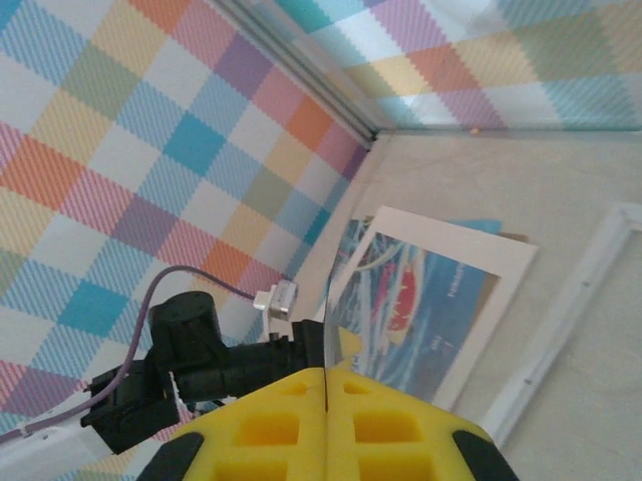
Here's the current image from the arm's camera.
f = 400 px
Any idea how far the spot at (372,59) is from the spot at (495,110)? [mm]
213 millimeters
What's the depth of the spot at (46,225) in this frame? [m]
0.64 meters
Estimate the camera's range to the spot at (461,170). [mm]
624 millimeters
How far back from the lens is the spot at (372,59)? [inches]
26 inches
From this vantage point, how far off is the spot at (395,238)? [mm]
658 millimeters
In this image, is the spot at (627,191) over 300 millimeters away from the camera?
yes
